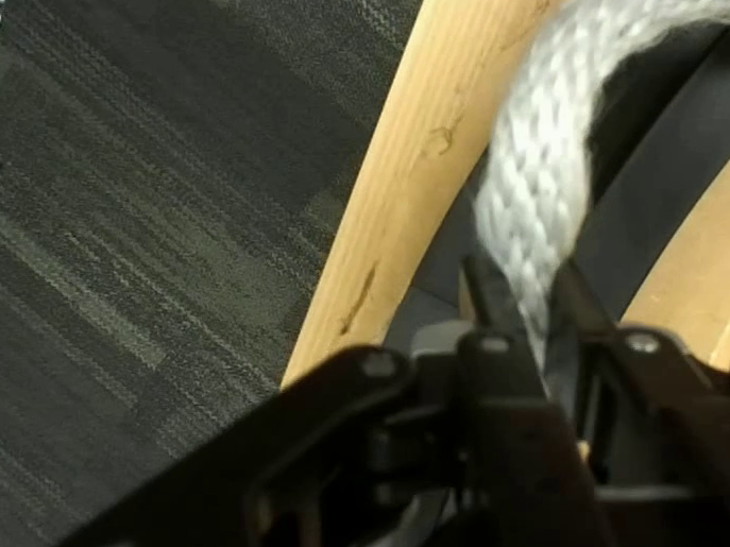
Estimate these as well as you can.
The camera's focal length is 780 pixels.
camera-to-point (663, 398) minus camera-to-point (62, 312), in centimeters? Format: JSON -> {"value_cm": -126.1}
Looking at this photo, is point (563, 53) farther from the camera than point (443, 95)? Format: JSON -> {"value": false}
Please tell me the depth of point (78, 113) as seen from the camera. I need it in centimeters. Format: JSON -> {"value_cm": 133.4}
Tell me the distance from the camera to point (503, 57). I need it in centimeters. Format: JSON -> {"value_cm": 32.2}
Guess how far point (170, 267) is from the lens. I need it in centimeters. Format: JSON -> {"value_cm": 133.9}
